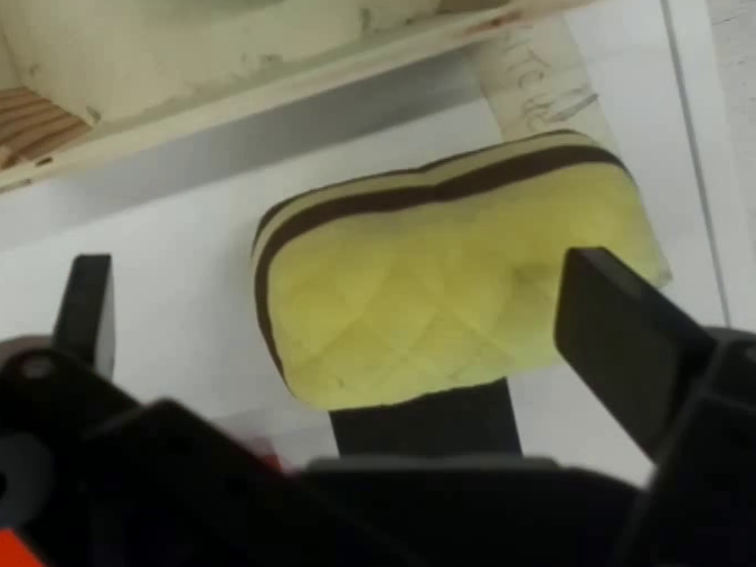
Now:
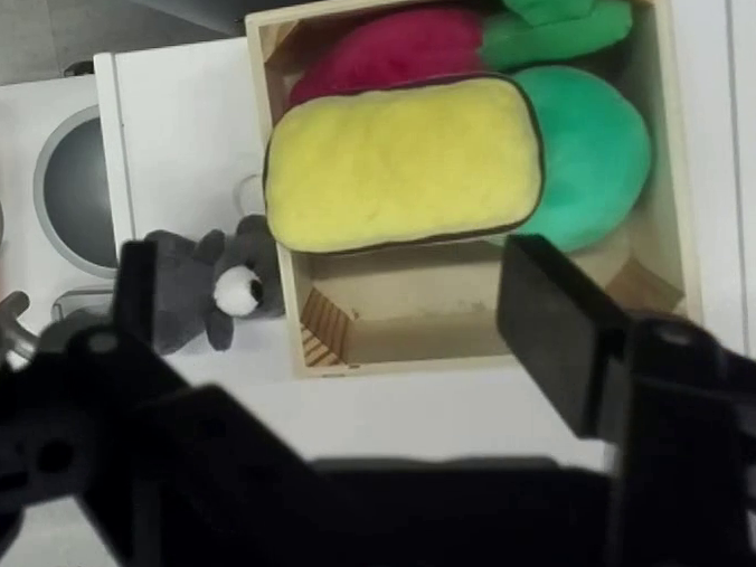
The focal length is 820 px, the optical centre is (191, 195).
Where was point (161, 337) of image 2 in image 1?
out of view
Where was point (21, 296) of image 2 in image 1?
out of view
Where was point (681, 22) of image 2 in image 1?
out of view
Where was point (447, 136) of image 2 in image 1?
out of view
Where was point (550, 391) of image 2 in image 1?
on the gripper
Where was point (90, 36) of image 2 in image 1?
out of view
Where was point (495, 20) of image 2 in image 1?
out of view
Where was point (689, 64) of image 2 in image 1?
out of view
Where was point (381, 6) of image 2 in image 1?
out of view
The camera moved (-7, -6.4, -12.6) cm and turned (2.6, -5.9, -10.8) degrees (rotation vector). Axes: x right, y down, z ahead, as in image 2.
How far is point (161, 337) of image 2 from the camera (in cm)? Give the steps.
Same point in image 1: out of view, so can't triangulate
Estimated depth: about 34.5 cm
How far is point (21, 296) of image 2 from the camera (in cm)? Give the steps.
Same point in image 1: out of view, so can't triangulate
Estimated depth: about 71.0 cm
